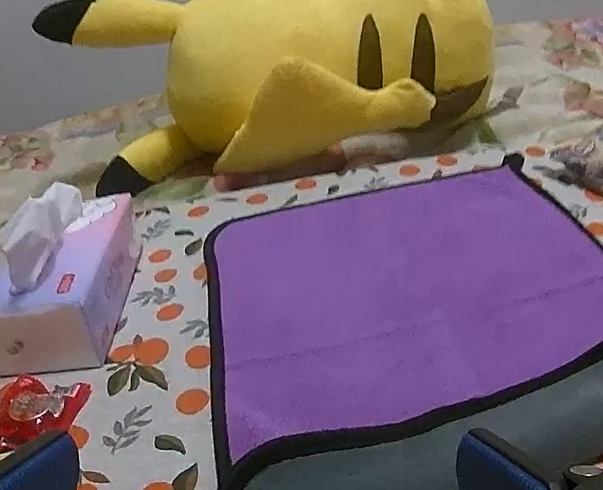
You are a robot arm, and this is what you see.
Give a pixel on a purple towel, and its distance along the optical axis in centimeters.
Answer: column 409, row 297, 38.7 cm
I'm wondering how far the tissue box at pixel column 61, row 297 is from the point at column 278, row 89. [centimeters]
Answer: 28.5
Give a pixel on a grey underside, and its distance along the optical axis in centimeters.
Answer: column 411, row 469, 24.9 cm
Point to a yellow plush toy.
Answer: column 314, row 67
